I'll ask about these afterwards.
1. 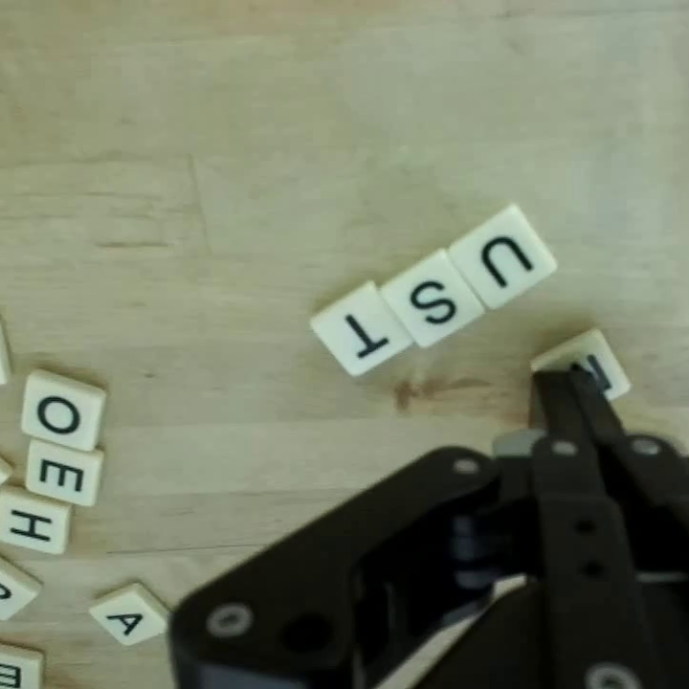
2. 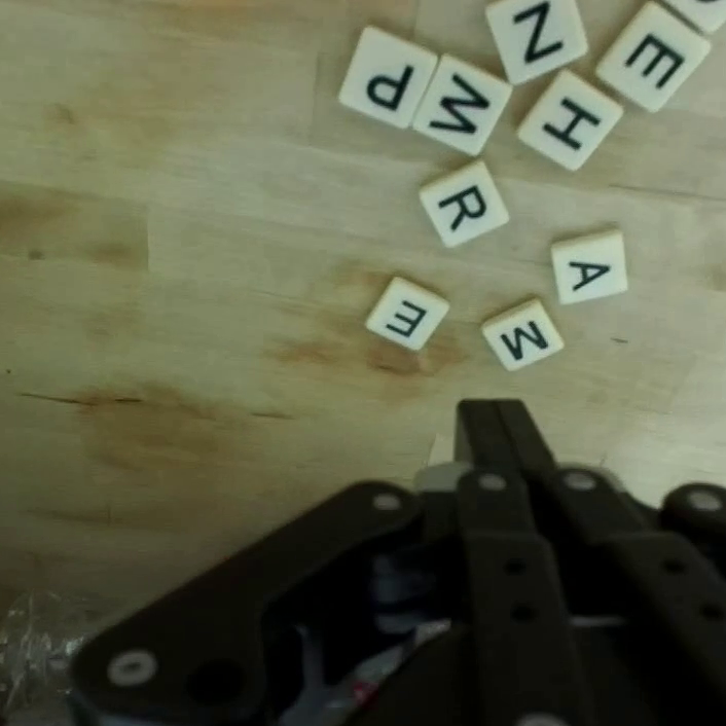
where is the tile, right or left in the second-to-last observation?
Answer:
right
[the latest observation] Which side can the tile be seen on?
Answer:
right
